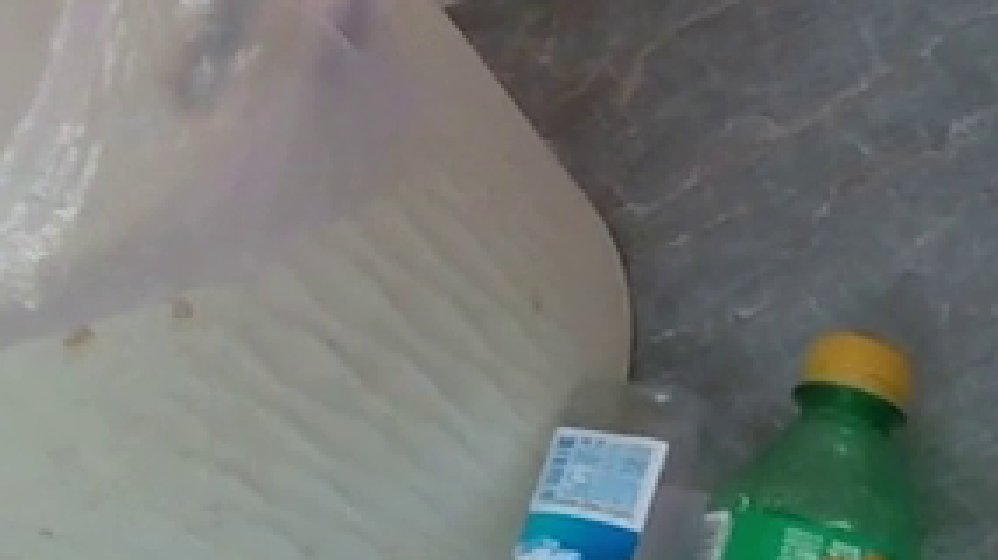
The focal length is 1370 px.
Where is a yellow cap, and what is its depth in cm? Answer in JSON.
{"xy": [856, 369], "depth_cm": 38.9}
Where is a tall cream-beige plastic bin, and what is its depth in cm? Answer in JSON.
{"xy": [201, 376], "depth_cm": 33.2}
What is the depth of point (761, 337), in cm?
46.2
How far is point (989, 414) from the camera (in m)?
0.406
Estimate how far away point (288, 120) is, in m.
0.288
